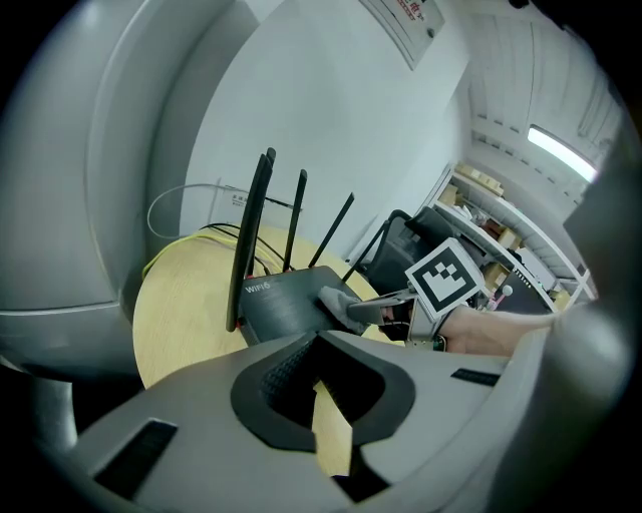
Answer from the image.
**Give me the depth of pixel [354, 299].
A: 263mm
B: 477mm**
A

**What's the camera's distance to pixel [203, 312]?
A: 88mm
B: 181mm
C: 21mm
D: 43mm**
B

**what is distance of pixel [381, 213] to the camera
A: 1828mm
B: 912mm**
B

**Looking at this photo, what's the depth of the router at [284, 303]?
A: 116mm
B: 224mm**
B

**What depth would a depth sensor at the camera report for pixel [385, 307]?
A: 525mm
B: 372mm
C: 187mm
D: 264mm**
C

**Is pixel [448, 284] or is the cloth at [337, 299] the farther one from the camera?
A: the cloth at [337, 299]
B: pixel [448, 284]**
A

